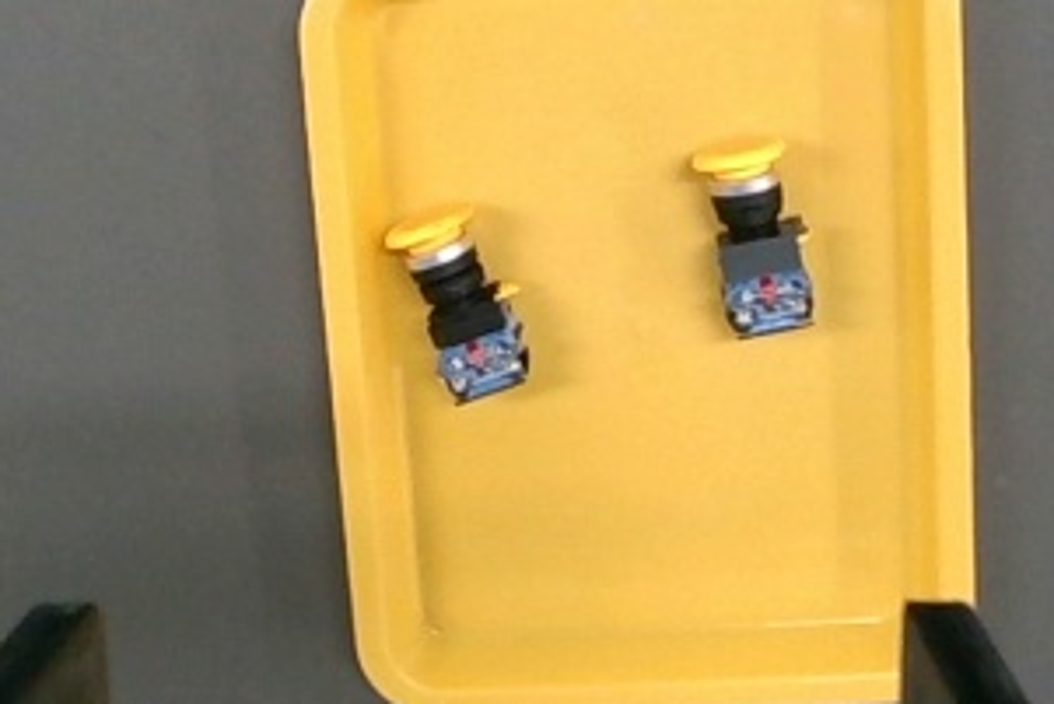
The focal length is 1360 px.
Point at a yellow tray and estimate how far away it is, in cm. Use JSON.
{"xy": [702, 516], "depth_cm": 60.0}
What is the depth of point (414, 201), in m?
0.59
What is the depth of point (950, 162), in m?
0.55
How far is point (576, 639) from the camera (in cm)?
61.1
